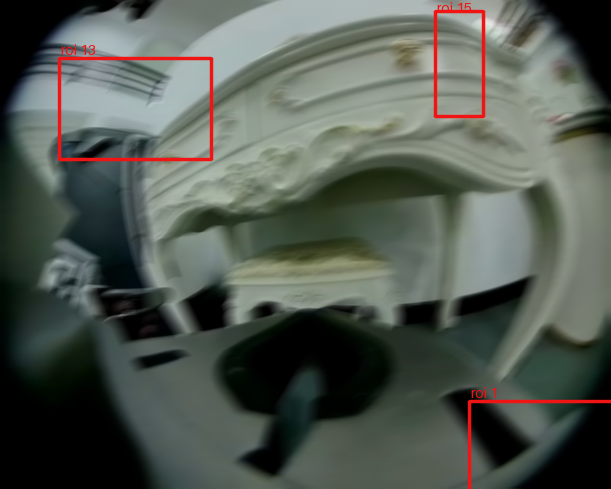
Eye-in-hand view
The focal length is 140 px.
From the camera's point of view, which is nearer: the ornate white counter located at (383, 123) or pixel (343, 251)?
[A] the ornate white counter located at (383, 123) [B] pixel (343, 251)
A
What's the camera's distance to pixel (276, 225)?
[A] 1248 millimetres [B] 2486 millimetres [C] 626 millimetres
C
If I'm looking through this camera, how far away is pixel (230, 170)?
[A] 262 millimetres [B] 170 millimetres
B
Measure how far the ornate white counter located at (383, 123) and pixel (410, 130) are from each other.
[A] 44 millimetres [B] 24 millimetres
B
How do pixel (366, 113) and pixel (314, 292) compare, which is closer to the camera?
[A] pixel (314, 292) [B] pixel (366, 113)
B
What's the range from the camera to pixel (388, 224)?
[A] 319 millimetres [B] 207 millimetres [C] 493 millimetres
C
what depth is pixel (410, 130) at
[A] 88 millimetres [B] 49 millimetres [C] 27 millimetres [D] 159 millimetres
A
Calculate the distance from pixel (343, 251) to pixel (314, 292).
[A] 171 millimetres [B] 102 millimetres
B
